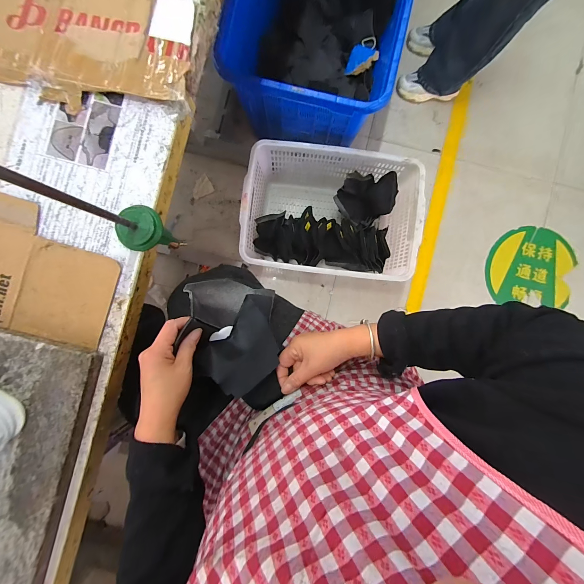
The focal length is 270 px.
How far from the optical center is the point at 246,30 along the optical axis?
2.870ft

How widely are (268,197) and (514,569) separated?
3.735ft

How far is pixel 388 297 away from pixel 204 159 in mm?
963

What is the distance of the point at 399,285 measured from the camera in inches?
44.27

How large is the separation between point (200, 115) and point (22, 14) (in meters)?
0.87

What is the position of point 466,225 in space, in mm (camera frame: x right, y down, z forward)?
(729, -280, 1141)

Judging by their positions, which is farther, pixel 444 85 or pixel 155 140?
pixel 444 85

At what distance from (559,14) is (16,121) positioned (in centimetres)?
179.6

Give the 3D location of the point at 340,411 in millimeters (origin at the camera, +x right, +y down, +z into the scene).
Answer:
(47, 116, 263)

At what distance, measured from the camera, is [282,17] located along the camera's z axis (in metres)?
1.02

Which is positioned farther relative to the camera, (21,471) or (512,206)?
(512,206)

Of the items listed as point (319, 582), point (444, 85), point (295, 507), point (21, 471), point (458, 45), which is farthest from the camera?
point (444, 85)

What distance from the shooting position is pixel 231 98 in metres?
1.11

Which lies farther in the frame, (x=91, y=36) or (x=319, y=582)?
(x=91, y=36)

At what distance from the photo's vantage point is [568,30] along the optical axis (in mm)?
1099

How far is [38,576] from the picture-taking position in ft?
1.18

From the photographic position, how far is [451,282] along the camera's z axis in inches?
45.39

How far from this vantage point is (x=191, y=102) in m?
0.41

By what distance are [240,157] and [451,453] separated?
4.296 ft

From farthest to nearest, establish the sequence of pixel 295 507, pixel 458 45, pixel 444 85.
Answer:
pixel 444 85, pixel 458 45, pixel 295 507

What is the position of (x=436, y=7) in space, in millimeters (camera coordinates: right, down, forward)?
(662, -1303, 1249)

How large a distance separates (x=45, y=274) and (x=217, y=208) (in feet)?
2.68

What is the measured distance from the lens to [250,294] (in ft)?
1.48
